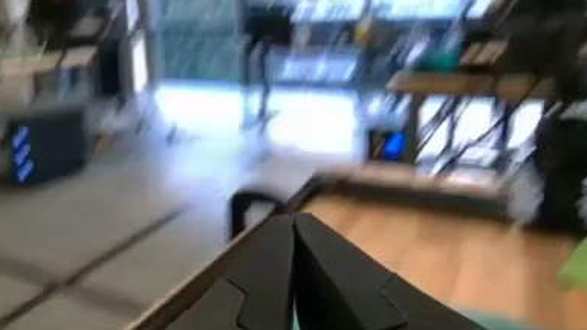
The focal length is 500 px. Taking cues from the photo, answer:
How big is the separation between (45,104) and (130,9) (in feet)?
6.165

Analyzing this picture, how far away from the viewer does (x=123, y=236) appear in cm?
270.6

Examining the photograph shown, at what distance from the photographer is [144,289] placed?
218.3cm

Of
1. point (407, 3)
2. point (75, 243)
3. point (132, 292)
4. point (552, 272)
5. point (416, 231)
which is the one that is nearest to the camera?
point (552, 272)

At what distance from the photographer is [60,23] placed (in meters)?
3.984

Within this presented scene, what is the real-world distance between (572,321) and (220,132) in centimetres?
455.3

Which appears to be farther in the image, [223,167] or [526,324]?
[223,167]

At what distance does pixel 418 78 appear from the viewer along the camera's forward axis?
84.56 inches

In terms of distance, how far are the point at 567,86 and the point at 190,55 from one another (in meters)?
4.868

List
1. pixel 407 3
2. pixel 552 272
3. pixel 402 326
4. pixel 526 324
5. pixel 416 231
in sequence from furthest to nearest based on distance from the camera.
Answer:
pixel 407 3 → pixel 416 231 → pixel 552 272 → pixel 526 324 → pixel 402 326

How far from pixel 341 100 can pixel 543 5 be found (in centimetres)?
404.6

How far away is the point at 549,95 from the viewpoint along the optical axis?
62.2 cm

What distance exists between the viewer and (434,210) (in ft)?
2.641

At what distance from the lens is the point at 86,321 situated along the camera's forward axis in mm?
1953

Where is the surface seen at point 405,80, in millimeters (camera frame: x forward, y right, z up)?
(2146, 469, 361)

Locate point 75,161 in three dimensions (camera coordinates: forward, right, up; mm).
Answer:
(3722, -1708, 30)

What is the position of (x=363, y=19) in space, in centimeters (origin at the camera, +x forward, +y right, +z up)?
(432.8, 59.0, 126.6)

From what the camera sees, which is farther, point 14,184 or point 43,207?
point 14,184

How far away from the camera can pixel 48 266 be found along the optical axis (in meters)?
2.380

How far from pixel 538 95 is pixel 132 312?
1.832 m

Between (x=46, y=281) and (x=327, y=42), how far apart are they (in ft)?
10.434

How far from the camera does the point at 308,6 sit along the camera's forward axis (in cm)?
449.9

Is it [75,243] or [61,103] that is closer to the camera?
[75,243]
